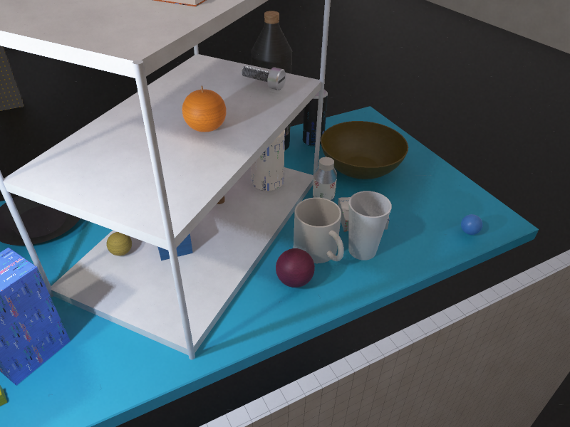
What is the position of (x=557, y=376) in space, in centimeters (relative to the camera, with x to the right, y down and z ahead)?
(55.4, 33.1, 99.4)

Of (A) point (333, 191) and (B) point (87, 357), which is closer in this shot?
(B) point (87, 357)

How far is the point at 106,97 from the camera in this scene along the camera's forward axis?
2.658m

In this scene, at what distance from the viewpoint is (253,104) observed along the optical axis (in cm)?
84.9

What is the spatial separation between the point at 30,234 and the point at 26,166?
0.929 ft

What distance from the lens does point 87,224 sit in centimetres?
96.0

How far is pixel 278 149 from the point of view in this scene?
0.962 metres

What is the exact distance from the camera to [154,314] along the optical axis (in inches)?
30.54

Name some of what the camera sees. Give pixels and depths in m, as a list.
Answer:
- bottle (325, 179): 0.971 m
- cup (365, 225): 0.834 m
- mug (318, 235): 0.846 m
- bolt (271, 77): 0.868 m

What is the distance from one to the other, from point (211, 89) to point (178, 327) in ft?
1.394

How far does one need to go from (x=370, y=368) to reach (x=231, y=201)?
21.49 inches

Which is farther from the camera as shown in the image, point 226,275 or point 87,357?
point 226,275

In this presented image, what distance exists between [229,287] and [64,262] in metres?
0.312

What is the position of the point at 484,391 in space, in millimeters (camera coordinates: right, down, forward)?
(328, 293, 801)

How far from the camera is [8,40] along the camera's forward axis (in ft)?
1.623

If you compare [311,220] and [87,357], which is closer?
[87,357]

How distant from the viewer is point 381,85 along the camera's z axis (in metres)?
2.831

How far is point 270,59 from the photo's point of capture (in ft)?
3.328
